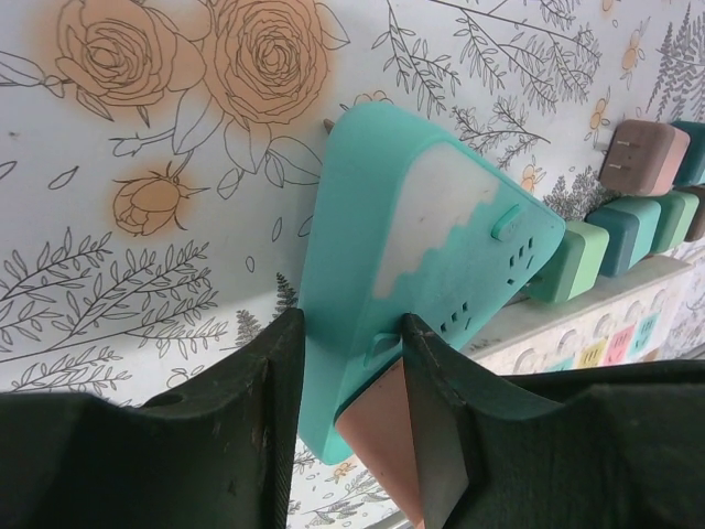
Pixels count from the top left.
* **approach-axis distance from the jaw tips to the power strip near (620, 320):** 8.1 centimeters
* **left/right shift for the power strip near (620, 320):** right 18.5 centimeters
